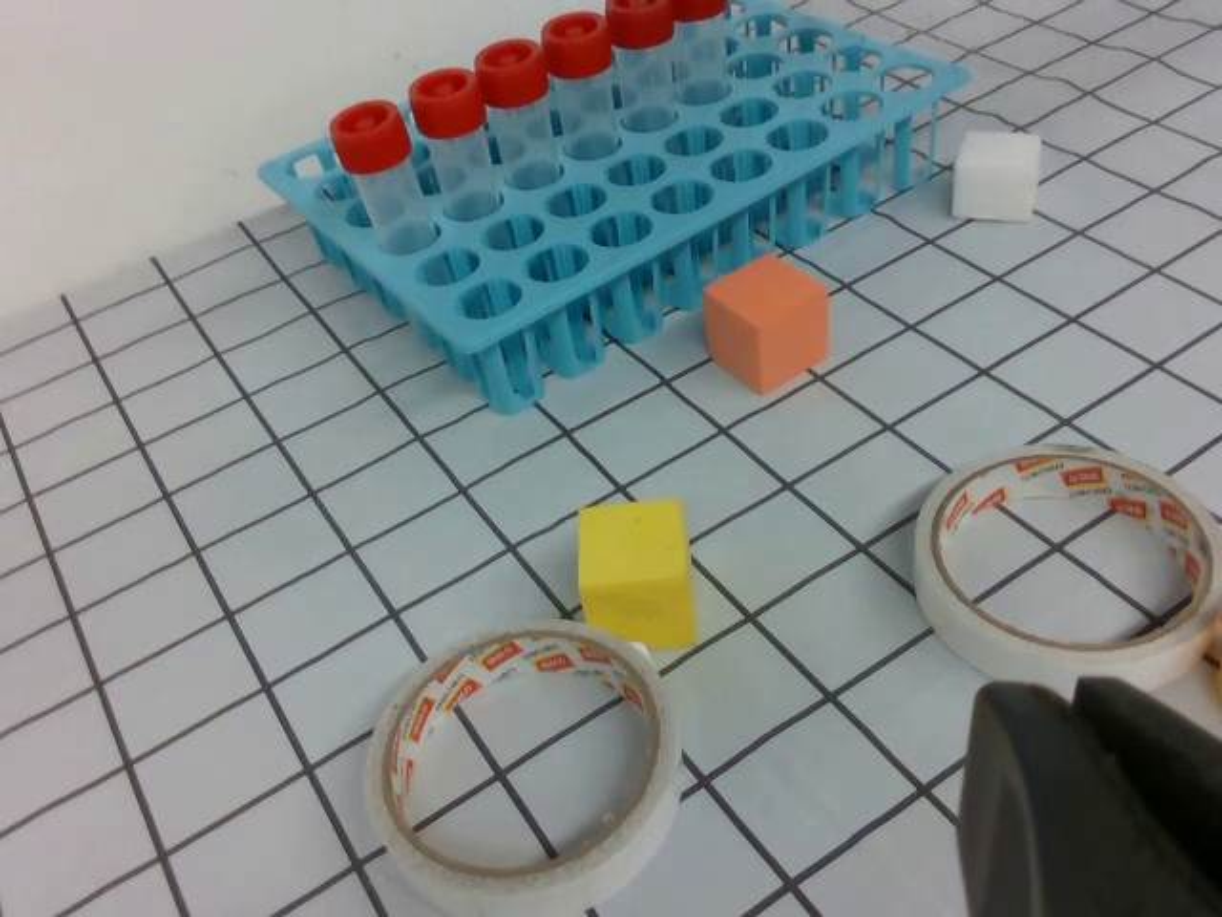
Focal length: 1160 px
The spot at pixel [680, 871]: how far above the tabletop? Its height is 0.000 m.
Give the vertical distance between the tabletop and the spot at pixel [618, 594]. Its height is 0.030 m.
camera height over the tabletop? The camera is at 0.298 m.
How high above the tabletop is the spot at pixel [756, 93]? It's 0.050 m up.
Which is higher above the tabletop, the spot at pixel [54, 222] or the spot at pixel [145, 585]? The spot at pixel [54, 222] is higher.
